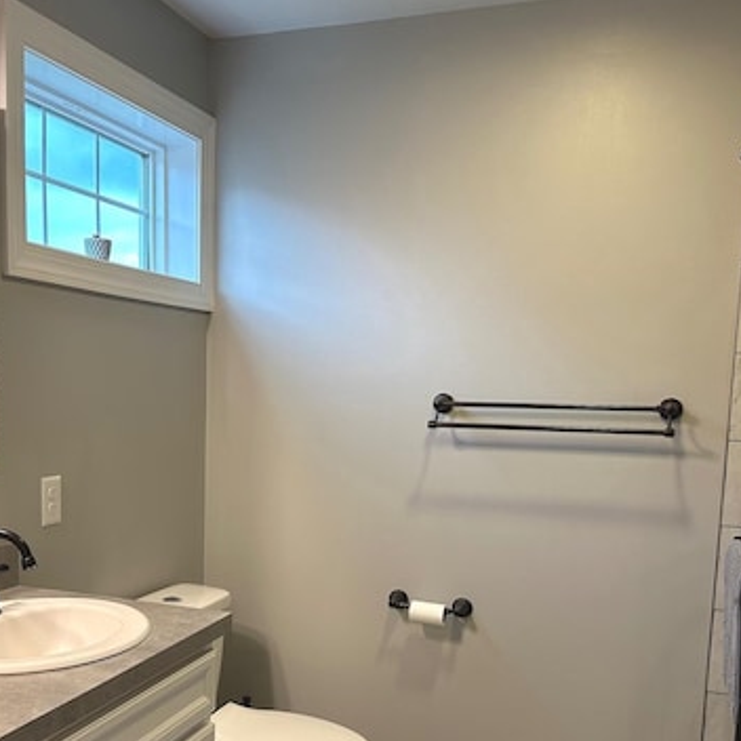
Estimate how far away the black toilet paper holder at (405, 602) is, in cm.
274.4
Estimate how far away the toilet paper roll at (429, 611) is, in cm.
272.3
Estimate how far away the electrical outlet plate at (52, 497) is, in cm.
227.7
